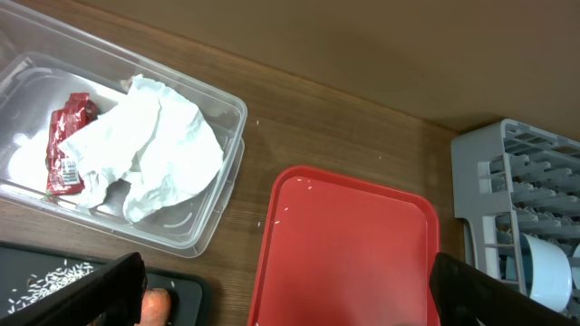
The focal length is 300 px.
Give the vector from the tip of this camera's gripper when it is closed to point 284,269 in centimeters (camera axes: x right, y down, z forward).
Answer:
(-0.8, 11.6, 32.2)

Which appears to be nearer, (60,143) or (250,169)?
(60,143)

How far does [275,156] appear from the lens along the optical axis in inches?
18.30

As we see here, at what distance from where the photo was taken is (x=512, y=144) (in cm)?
55.5

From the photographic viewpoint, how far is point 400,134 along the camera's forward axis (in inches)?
21.74

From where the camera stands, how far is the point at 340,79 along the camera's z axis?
50.5 centimetres

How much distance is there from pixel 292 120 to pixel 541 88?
379 millimetres

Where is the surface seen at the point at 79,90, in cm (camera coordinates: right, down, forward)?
(-29.3, -10.3, 40.5)

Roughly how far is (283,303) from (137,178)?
25.4cm

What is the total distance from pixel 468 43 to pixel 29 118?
58.0 cm

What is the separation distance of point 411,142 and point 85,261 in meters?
0.54

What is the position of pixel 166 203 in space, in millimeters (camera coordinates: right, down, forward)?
(-159, 51, 377)

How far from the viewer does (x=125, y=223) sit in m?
0.37

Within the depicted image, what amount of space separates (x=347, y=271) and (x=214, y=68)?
0.38 metres

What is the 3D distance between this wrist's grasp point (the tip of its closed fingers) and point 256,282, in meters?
0.33

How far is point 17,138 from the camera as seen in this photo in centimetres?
36.8

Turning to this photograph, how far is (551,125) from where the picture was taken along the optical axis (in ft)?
1.69

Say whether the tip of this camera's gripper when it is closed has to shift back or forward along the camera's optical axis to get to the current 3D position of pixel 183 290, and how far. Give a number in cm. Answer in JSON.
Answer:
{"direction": "forward", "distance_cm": 27.4}

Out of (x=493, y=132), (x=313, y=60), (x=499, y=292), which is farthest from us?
(x=493, y=132)

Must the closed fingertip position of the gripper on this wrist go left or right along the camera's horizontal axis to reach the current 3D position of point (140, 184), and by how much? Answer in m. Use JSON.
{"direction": "left", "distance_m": 0.182}

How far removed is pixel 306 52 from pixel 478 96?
0.29 m

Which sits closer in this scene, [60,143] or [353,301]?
[60,143]

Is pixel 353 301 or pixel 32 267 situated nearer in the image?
pixel 32 267

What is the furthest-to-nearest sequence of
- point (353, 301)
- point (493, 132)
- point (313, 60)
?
1. point (493, 132)
2. point (313, 60)
3. point (353, 301)

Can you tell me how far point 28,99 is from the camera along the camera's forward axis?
1.260 ft

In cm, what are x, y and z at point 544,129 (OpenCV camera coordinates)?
(46.3, -6.4, 52.9)

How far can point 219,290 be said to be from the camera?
1.269 ft
